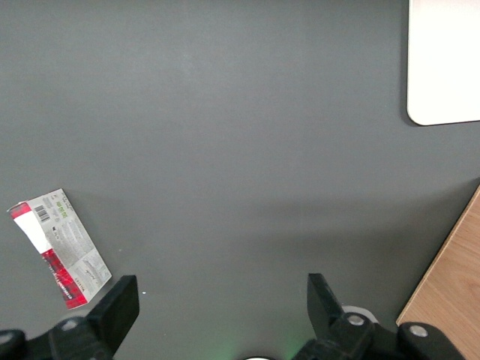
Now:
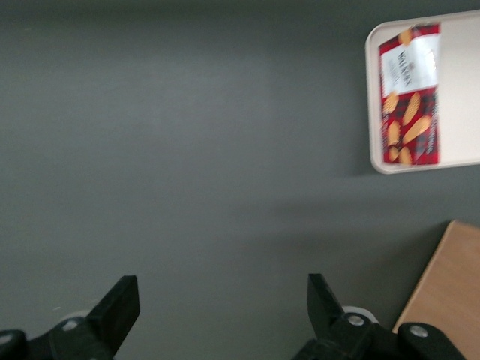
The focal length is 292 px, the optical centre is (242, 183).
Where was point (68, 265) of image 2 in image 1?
[96, 214]
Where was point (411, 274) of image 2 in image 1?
[440, 230]
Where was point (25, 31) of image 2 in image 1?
out of view
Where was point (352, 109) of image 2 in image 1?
[389, 57]
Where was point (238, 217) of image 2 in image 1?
[268, 168]
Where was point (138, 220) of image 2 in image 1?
[166, 170]
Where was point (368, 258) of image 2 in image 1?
[397, 213]
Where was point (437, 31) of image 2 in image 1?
out of view
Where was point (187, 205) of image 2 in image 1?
[217, 155]
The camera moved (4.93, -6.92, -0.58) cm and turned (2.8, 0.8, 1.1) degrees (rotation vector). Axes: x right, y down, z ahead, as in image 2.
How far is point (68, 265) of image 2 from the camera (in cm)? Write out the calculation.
Same point in image 1: (96, 214)
Lens distortion: small
With the camera's turn undone = (96, 214) rotated by (-2.8, -0.8, -1.1) degrees = (91, 232)
Parallax in y = 232 - 265 = -33 px
Pixels from centre = 232 - 183 = 49 px
Depth = (focal length * move down - pixels from centre * move ahead) / parallax = (292 * (-6.92) - 49 * (-0.58)) / (-33) = (-2020.64 - (-28.42)) / (-33) = -1992.22 / (-33) = 60.4 cm
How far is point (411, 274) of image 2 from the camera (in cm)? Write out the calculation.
Same point in image 1: (440, 230)
Lens distortion: small
With the camera's turn undone = (440, 230) rotated by (-2.8, -0.8, -1.1) degrees = (437, 240)
Parallax in y = 240 - 274 = -34 px
Pixels from centre = 240 - 183 = 57 px
Depth = (focal length * move down - pixels from centre * move ahead) / parallax = (292 * (-6.92) - 57 * (-0.58)) / (-34) = (-2020.64 - (-33.06)) / (-34) = -1987.58 / (-34) = 58.5 cm
